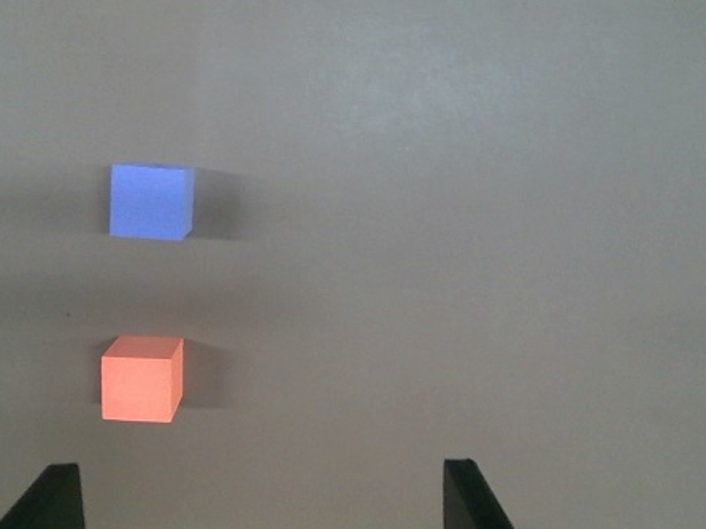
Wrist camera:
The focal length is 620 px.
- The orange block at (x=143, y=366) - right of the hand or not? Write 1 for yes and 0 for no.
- 0
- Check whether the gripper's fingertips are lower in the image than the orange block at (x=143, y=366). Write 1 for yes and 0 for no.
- 1.
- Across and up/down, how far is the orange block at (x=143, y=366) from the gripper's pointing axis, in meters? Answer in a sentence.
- In the end effector's frame, pointing the fingers straight at the orange block at (x=143, y=366) calls for a shift of 0.126 meters left and 0.086 meters down.
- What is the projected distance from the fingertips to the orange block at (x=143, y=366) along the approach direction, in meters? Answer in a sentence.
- The gripper's remaining advance to be level with the orange block at (x=143, y=366) is 0.369 meters.
